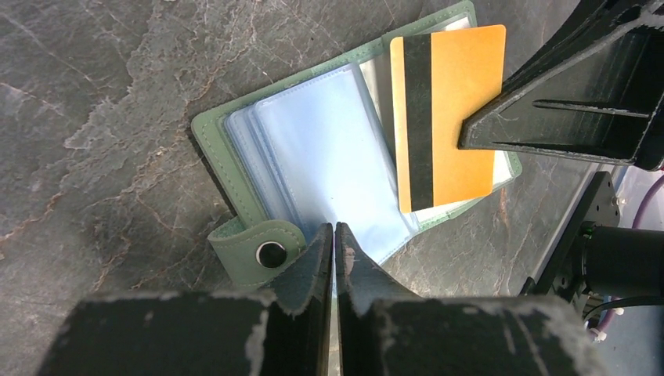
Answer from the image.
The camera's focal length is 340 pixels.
Prompt: Does the spot at pixel (372, 206) lie farther from the camera than the spot at pixel (187, 83)?
Response: Yep

Prompt: What's the depth to the spot at pixel (174, 87)?
Response: About 12.3 cm

Prompt: Between the spot at pixel (448, 292) and the spot at pixel (167, 288), which is further from where the shot was taken?
Response: The spot at pixel (448, 292)

Prompt: The spot at pixel (254, 41): less than 6 cm from camera?
Response: Nope

Prompt: Depth of the spot at pixel (481, 162) from the viewer?
Response: About 17.6 cm

